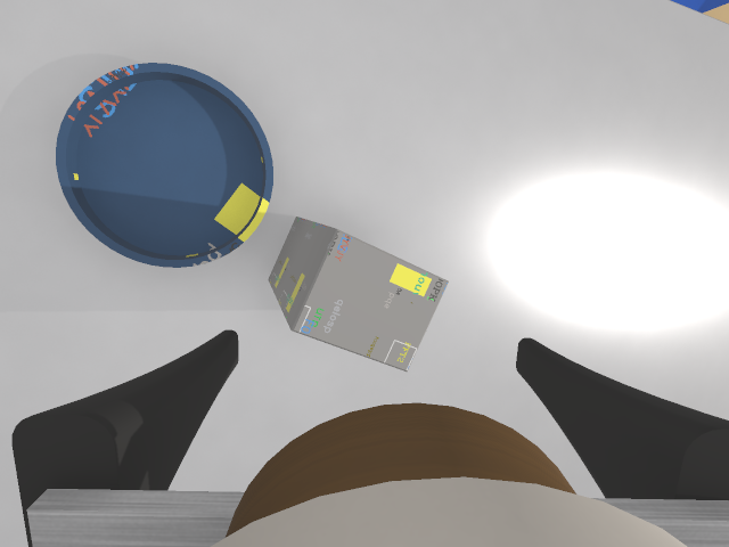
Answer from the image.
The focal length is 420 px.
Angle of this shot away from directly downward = 20 degrees
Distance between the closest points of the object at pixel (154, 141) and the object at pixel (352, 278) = 2.0 cm
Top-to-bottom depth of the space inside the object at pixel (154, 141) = 1.4 cm
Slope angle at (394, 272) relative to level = 0 degrees
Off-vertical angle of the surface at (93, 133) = 90 degrees
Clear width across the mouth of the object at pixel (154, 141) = 10.2 cm
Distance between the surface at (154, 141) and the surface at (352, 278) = 15.4 cm
